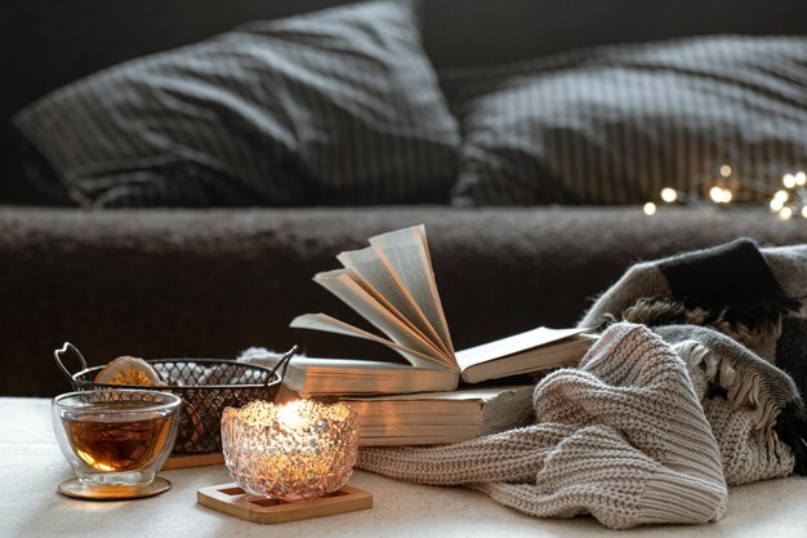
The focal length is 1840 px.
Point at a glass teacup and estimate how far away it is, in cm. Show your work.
Pixel: (116, 440)
Edges: (62, 452), (178, 426)
Size in the image = √((178 − 62)² + (452 − 426)²) = 119 px
True size ≈ 9.1 cm
Distance = focal length × true size / size in the image = 1840 × 9.1 / 119 = 140.7 cm
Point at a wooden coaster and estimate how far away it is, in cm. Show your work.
Pixel: (281, 507)
Edges: (196, 501), (371, 505)
Size in the image = √((371 − 196)² + (505 − 501)²) = 175 px
True size ≈ 13.2 cm
Distance = focal length × true size / size in the image = 1840 × 13.2 / 175 = 138.8 cm
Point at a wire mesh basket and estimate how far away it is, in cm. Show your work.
Pixel: (192, 390)
Edges: (61, 369), (272, 398)
Size in the image = √((272 − 61)² + (398 − 369)²) = 213 px
True size ≈ 17.9 cm
Distance = focal length × true size / size in the image = 1840 × 17.9 / 213 = 154.6 cm
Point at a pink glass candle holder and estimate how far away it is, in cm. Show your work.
Pixel: (290, 448)
Edges: (222, 448), (357, 448)
Size in the image = 357 − 222 = 135 px
True size ≈ 10.2 cm
Distance = focal length × true size / size in the image = 1840 × 10.2 / 135 = 139.0 cm
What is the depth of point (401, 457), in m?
1.496
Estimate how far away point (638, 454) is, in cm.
139.5
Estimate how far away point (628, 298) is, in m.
1.656
